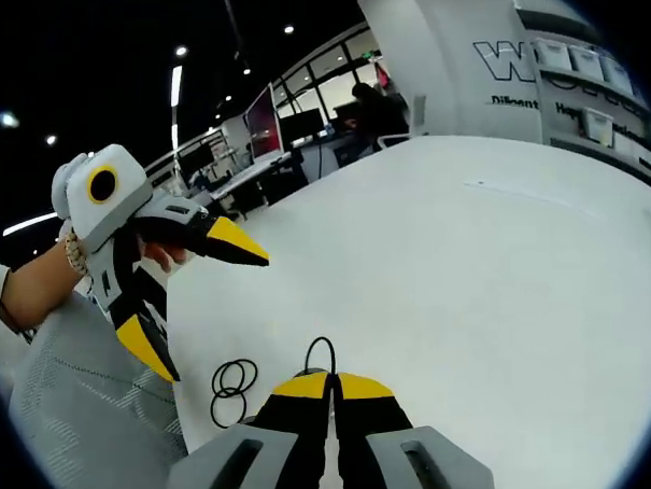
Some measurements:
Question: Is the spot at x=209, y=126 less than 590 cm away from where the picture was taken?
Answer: yes

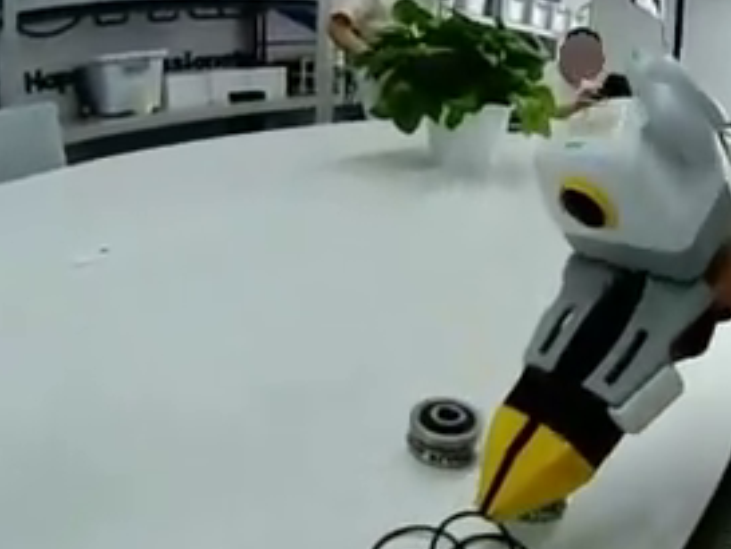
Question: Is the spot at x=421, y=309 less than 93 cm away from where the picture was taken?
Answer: yes

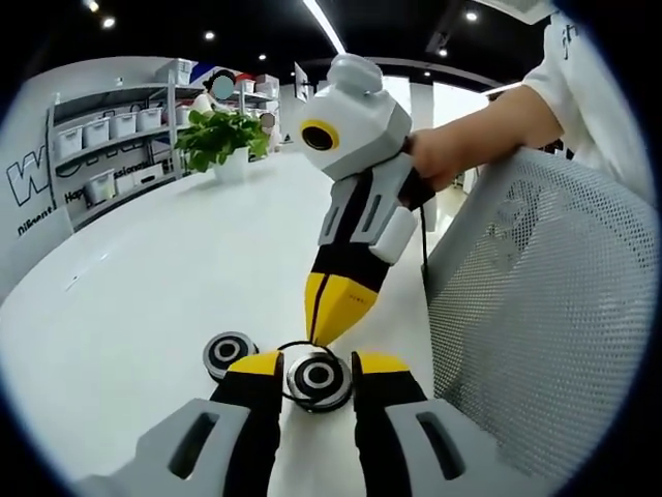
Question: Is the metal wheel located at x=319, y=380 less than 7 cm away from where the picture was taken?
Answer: no

